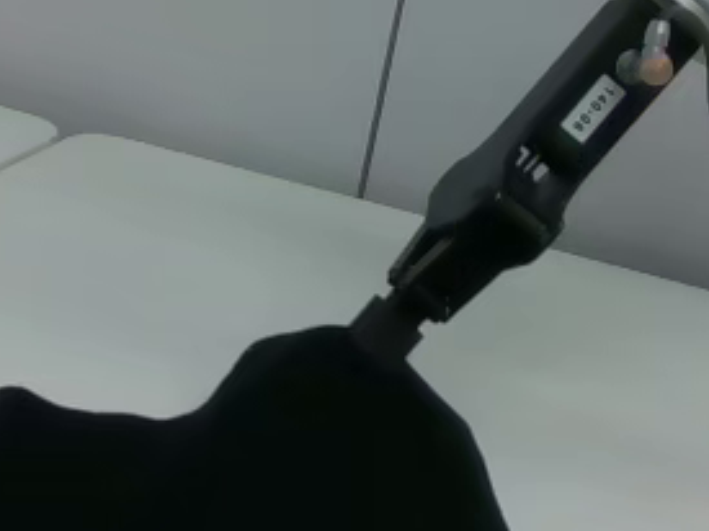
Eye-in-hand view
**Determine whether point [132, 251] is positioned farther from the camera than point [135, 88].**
no

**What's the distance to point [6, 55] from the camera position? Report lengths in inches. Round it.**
Close to 34 inches.

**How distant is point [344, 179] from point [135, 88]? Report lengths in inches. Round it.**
About 5 inches, straight-line.

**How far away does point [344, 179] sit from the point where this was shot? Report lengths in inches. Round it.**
I'd say 33 inches.

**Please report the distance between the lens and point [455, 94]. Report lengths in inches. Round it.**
It's roughly 32 inches from the lens.

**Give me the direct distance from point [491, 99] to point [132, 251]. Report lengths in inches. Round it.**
approx 9 inches

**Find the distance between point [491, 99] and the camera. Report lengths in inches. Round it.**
It's 32 inches away.

